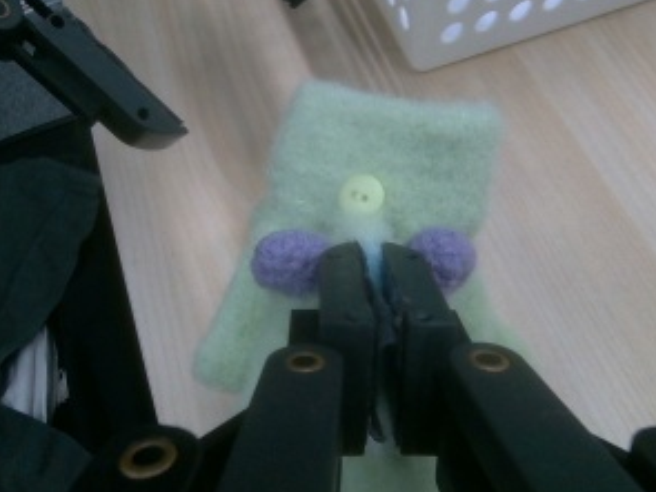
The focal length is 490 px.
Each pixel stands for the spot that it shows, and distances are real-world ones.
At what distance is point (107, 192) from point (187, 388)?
0.093m

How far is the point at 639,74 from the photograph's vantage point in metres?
0.207

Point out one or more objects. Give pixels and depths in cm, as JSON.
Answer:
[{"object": "pompoms", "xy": [374, 259], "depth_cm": 9.3}, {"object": "pale green fuzzy mitten", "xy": [385, 150], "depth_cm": 10.3}]

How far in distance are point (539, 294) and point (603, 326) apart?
0.078ft

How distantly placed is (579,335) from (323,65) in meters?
0.154

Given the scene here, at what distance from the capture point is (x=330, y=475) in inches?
1.96

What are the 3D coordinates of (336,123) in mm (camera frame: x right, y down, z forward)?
(2, -27, 108)

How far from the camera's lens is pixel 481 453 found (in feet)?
0.190

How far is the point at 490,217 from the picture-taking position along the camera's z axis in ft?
0.620

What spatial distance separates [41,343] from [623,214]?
294mm

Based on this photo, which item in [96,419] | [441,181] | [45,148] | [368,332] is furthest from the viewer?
[45,148]

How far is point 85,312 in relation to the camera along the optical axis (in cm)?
26.8

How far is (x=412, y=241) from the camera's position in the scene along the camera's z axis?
95 millimetres

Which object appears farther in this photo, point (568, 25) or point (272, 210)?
point (568, 25)

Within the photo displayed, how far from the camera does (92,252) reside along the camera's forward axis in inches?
10.78

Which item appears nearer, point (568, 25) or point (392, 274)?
point (392, 274)

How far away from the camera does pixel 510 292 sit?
178 mm

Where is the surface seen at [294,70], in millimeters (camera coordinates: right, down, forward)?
(-15, -81, 222)
